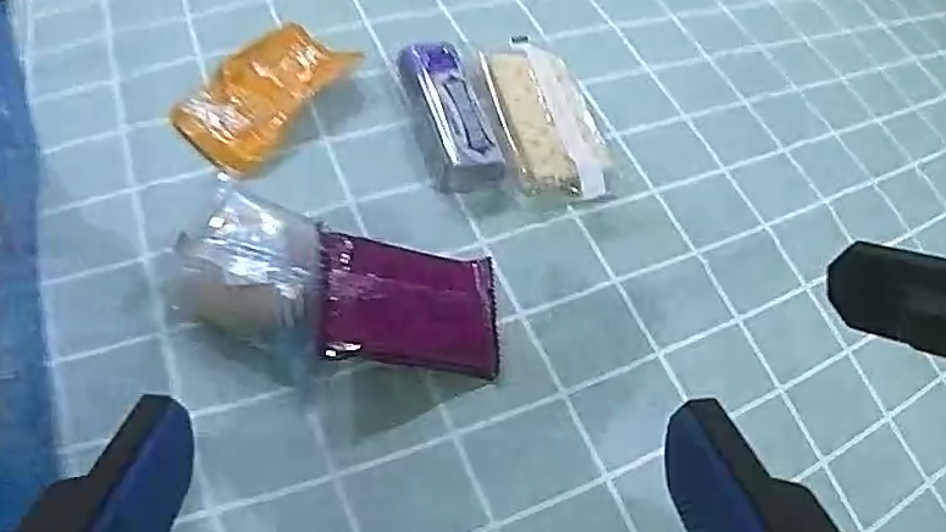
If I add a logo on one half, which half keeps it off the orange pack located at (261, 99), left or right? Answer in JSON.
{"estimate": "right"}

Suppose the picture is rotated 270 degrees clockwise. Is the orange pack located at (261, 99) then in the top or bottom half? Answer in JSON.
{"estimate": "bottom"}

